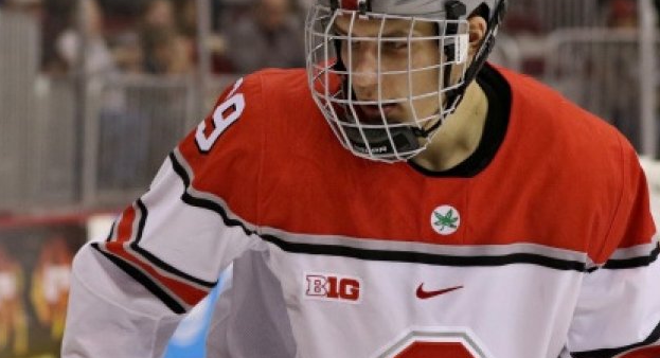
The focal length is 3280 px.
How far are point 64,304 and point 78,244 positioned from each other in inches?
9.0

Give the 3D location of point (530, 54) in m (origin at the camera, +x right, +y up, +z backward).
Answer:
(1.05, 0.65, -17.23)

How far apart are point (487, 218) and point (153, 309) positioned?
435mm

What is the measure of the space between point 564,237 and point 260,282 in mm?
426

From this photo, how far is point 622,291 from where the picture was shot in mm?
4191

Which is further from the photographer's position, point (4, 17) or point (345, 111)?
point (4, 17)

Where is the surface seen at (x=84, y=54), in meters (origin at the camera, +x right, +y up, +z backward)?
(-0.97, 0.49, -12.98)

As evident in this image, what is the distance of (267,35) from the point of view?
1556 cm

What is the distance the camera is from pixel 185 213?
4.01 meters

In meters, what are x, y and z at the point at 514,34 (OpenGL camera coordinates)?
(0.99, 0.78, -17.59)

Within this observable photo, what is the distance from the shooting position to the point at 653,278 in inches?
166

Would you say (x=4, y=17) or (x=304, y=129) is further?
(x=4, y=17)

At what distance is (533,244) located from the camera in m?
4.10

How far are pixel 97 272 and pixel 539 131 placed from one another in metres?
0.59

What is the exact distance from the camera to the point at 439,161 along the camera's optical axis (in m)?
4.12

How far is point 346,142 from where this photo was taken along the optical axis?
3922 mm

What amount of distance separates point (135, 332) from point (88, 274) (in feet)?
0.30

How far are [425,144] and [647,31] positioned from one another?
10.8 m

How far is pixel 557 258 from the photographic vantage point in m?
4.10

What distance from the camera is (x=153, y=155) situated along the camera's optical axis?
45.7ft
